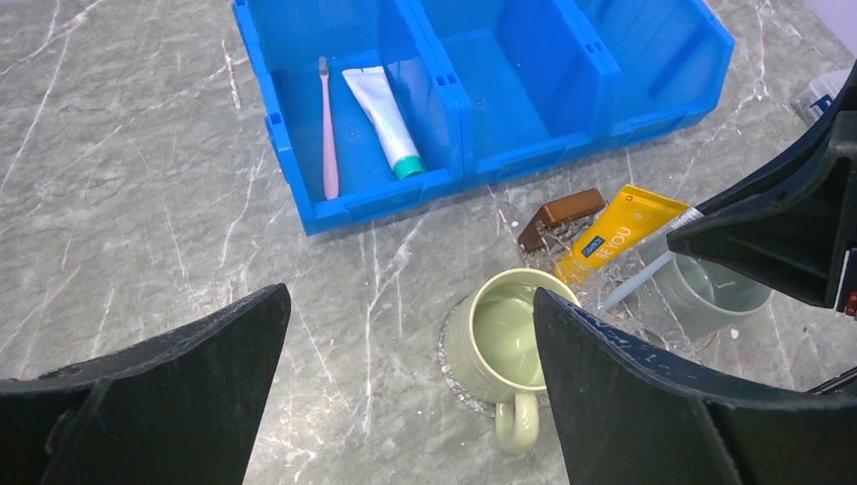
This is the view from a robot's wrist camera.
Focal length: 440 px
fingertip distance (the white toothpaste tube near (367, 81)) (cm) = 39.5
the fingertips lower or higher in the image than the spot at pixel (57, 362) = higher
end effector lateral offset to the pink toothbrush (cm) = 9.4 left
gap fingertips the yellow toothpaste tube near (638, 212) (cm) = 22.5
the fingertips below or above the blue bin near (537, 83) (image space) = below
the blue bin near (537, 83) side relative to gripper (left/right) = right
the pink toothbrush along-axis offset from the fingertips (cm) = 25.8
